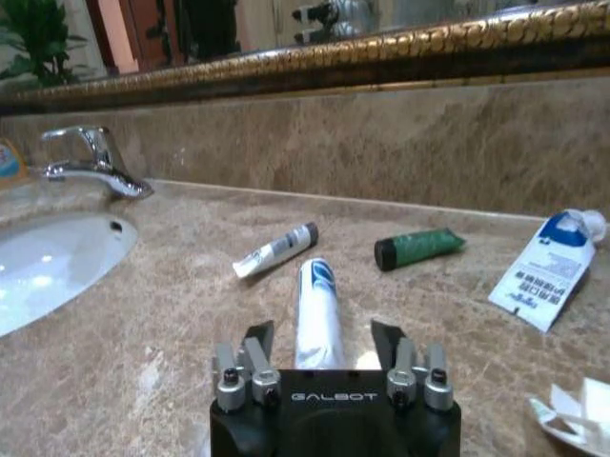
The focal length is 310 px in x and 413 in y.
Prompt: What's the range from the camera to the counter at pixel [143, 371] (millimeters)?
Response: Roughly 284 millimeters.

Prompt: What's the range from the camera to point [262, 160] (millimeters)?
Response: Roughly 561 millimeters.

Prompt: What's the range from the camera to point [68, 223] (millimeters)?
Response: Roughly 662 millimeters.

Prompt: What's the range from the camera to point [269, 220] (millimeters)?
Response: Roughly 490 millimeters.

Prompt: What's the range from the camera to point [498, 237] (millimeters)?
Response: Roughly 361 millimeters.

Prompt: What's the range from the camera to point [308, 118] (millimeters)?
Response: Roughly 491 millimeters.

